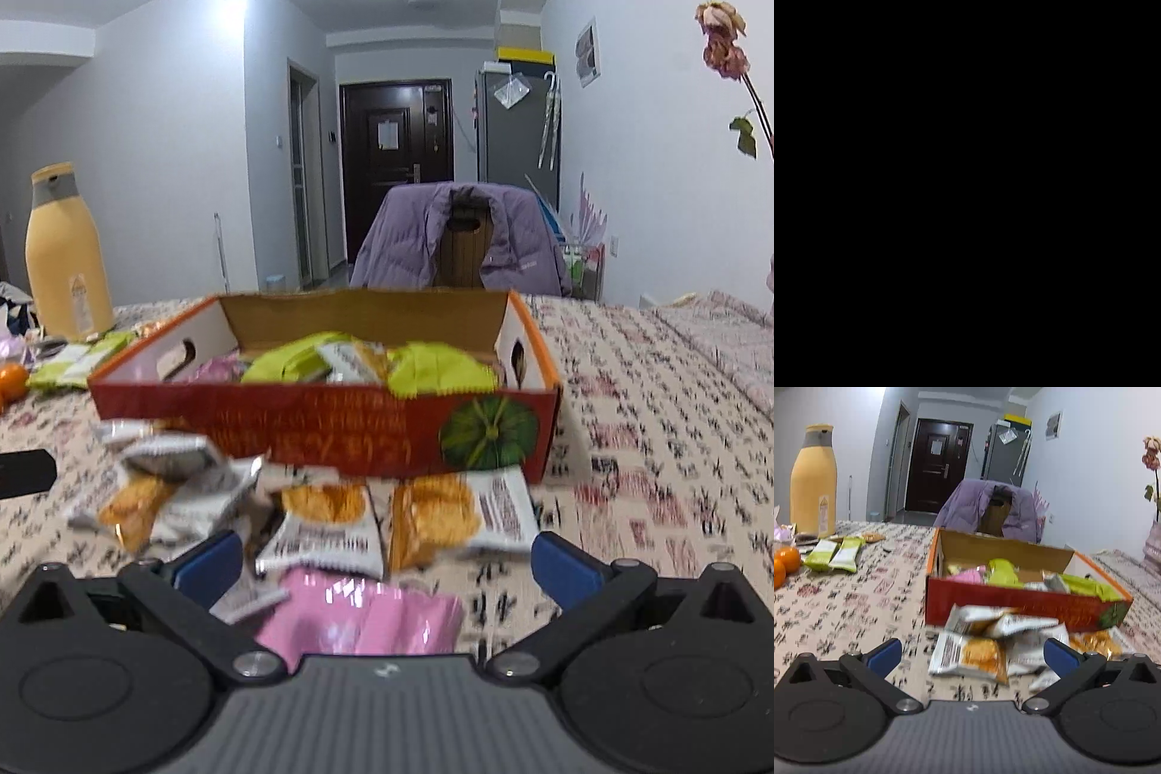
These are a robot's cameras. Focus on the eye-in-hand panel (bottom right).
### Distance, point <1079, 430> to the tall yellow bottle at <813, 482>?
about 1.969 m

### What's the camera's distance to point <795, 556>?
about 0.322 m

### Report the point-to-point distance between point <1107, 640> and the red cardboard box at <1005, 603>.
about 0.175 m

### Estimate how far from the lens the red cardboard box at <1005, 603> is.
about 0.268 m

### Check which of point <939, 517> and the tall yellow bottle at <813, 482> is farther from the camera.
point <939, 517>

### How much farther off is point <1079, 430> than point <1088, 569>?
about 0.974 m

